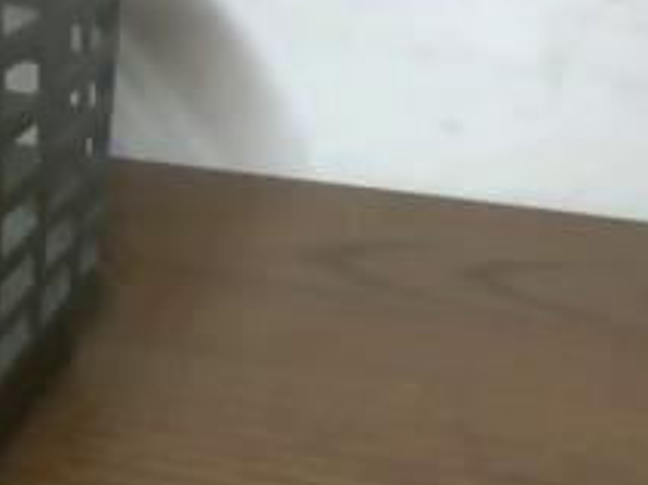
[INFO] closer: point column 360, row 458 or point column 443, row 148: point column 360, row 458
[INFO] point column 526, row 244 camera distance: 55.5 centimetres
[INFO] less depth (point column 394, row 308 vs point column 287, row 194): point column 394, row 308
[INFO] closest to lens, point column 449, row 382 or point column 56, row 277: point column 56, row 277
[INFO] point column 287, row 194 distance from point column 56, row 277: 23.0 centimetres
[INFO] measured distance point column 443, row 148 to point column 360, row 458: 25.4 centimetres
